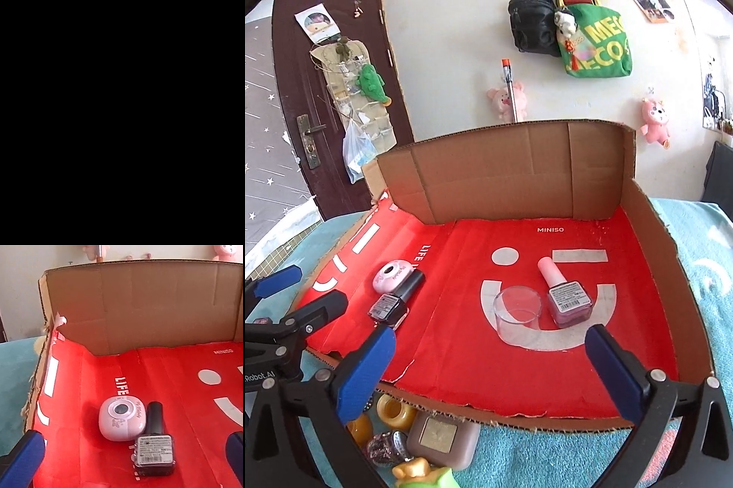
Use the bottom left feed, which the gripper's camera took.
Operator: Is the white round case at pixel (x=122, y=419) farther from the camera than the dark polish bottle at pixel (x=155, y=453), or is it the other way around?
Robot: Comparing the dark polish bottle at pixel (x=155, y=453) and the white round case at pixel (x=122, y=419), the more distant object is the white round case.
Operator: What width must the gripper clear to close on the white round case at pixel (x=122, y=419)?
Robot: A grasp on the white round case at pixel (x=122, y=419) requires a jaw opening of about 0.046 m.
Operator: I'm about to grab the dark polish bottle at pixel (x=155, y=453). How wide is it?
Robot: The real width of the dark polish bottle at pixel (x=155, y=453) is roughly 0.032 m.
